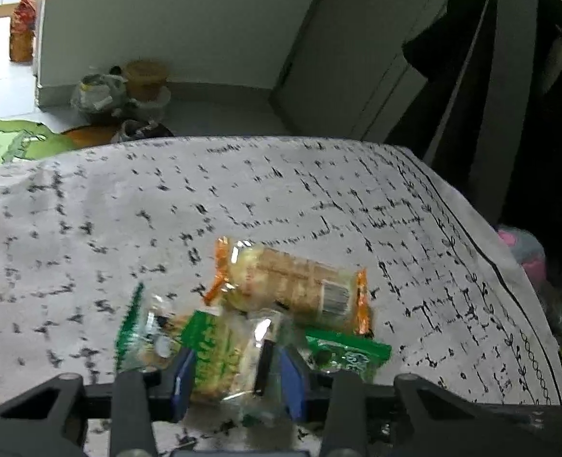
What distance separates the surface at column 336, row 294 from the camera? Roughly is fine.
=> 0.22m
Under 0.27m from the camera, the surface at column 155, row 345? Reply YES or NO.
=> YES
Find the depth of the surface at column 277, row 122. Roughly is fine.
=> 1.36m
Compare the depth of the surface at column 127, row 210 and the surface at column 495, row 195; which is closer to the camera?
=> the surface at column 127, row 210
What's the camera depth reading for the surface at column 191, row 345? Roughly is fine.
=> 0.17m
